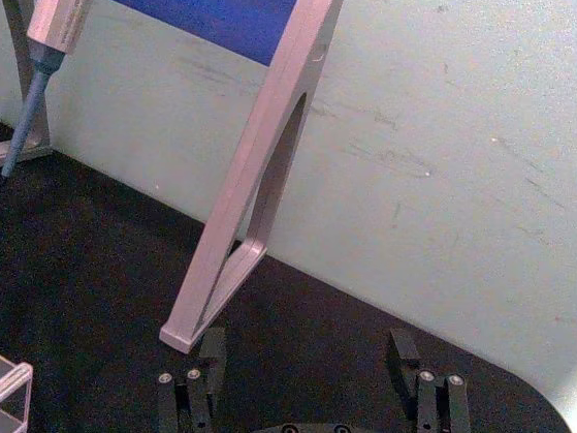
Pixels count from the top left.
Operator: Please tell me the depth of the point at 417,35 as seen from the camera. Answer in a sentence.
Robot: Its depth is about 0.343 m.
Operator: Please tell me the depth of the point at 356,81 as seen from the camera. Answer in a sentence.
Robot: Its depth is about 0.371 m.
Operator: Please tell me the depth of the point at 333,59 as seen from the camera. Answer in a sentence.
Robot: Its depth is about 0.369 m.
Operator: Please tell me the depth of the point at 539,189 as seen from the camera. Answer in a sentence.
Robot: Its depth is about 0.357 m.
Operator: Please tell me the depth of the point at 452,175 as seen from the camera. Answer in a sentence.
Robot: Its depth is about 0.374 m.
Operator: Please tell me the depth of the point at 24,295 as seen from the camera. Answer in a sentence.
Robot: Its depth is about 0.296 m.
Operator: Say the depth of the point at 390,420. Answer in a sentence.
Robot: The depth is 0.311 m.
